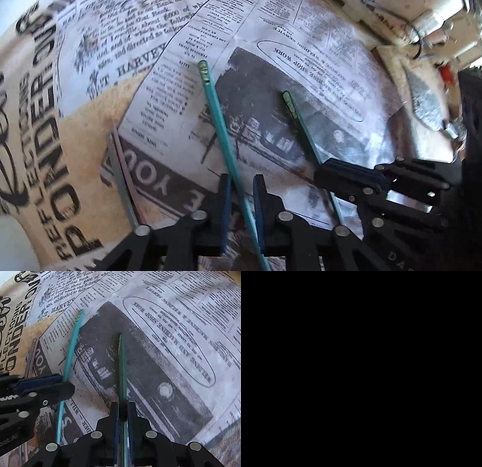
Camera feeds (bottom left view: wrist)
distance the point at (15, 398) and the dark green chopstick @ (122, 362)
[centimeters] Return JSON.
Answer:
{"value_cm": 9.9}
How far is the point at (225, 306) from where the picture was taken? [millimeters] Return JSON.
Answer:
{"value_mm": 120}
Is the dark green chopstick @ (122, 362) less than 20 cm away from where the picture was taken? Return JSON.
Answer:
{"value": true}
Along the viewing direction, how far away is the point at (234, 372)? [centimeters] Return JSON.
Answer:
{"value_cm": 10.5}
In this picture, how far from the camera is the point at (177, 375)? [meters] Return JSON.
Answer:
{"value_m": 0.122}
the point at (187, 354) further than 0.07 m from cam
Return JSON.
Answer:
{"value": true}
